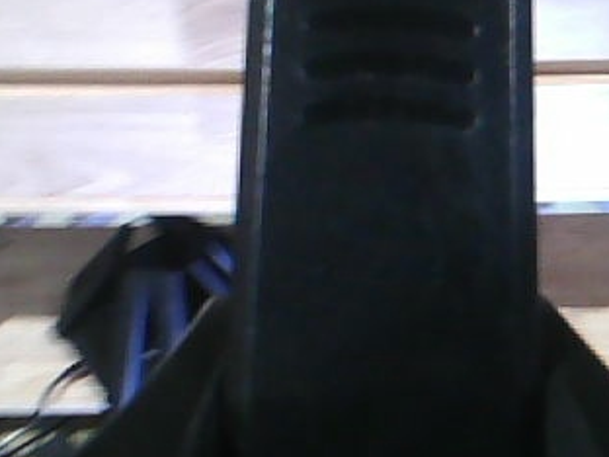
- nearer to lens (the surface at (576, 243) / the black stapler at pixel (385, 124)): The black stapler at pixel (385, 124)
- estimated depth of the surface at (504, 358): 0.10 m
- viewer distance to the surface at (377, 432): 0.10 m
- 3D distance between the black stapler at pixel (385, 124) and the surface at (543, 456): 0.04 m
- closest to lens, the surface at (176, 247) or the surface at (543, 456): The surface at (543, 456)
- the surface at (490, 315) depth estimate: 0.10 m
